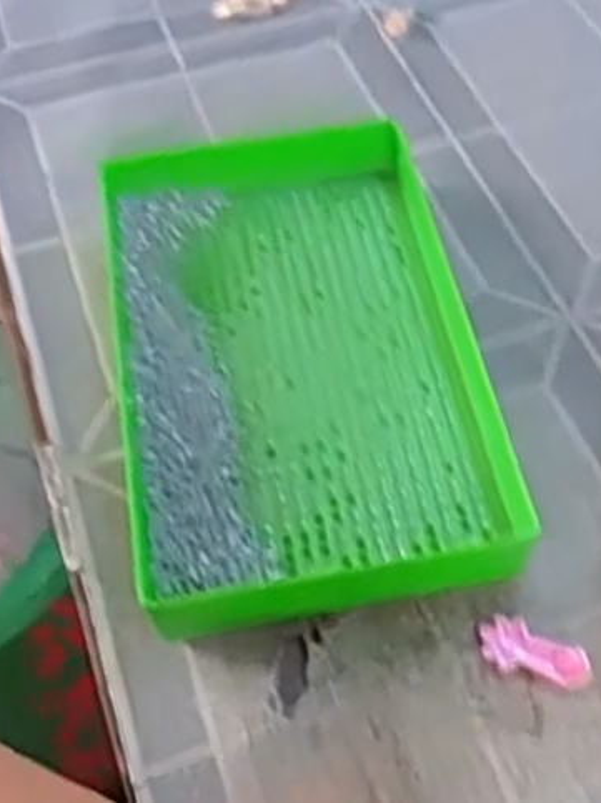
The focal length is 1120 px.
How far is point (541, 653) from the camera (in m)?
0.41
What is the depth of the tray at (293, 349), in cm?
47.9
